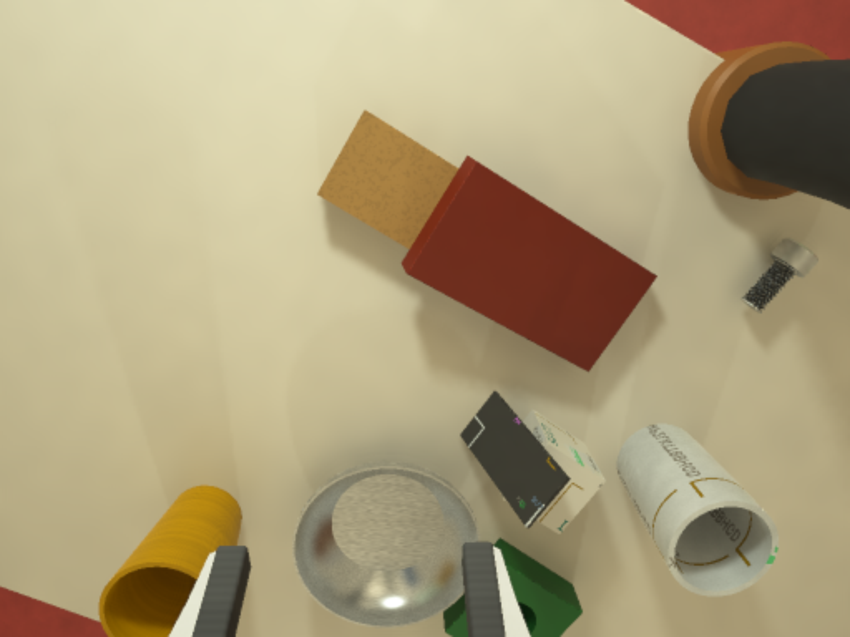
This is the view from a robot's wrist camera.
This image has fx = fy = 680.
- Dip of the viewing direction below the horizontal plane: 73°
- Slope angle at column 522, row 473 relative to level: 62°
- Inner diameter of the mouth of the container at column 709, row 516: 2 in
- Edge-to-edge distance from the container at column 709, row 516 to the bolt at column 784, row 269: 4 in
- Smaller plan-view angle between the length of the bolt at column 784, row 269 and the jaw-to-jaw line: 54°
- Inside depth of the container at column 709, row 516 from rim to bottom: 4 in
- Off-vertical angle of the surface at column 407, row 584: 50°
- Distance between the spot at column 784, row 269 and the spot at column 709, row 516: 7 in
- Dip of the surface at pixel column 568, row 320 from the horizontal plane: 10°
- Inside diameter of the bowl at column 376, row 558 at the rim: 5 in
